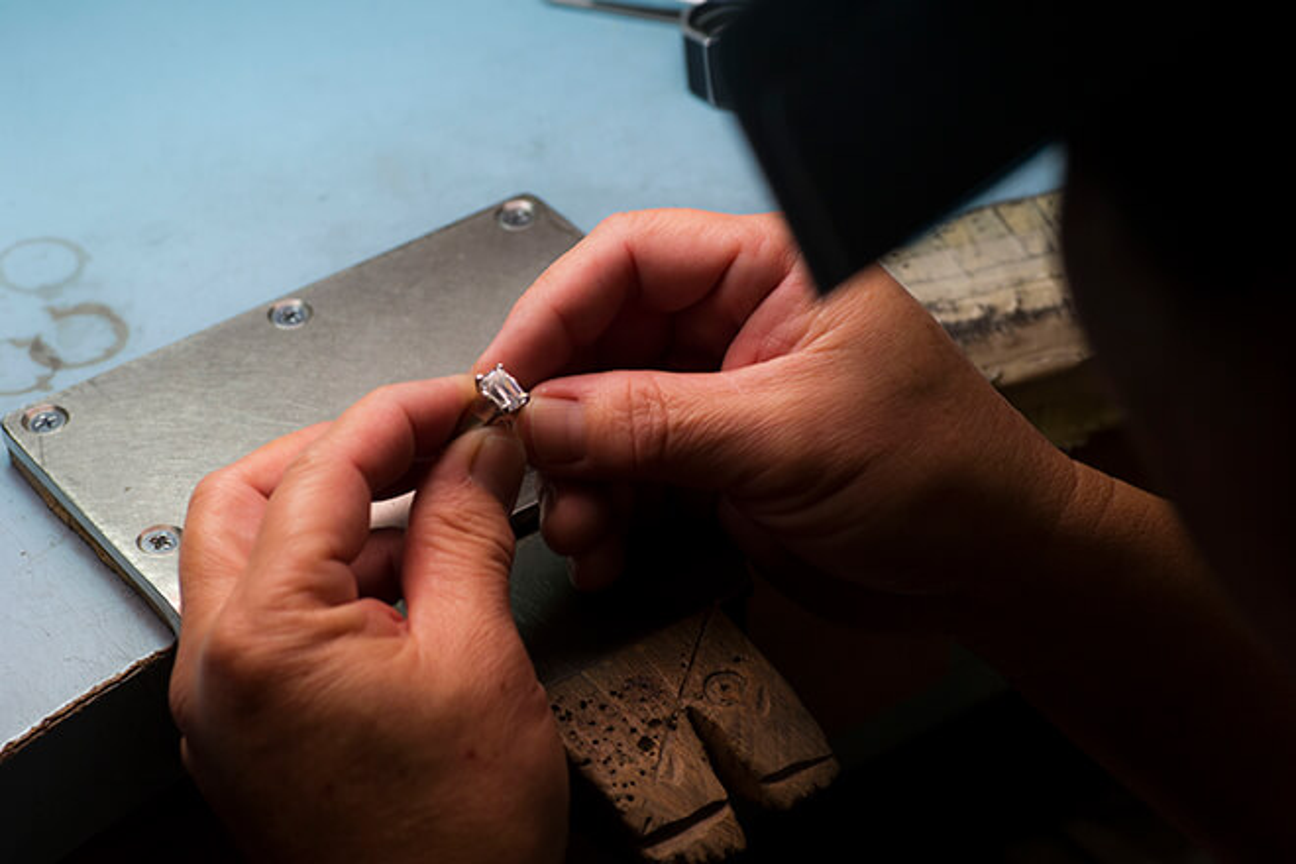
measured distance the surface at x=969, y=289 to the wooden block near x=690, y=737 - 196 mm.
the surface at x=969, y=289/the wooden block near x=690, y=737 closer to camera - The wooden block near x=690, y=737.
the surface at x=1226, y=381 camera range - 279 mm.
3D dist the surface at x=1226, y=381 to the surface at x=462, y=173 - 366 mm.
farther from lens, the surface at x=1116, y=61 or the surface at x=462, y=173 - The surface at x=462, y=173.
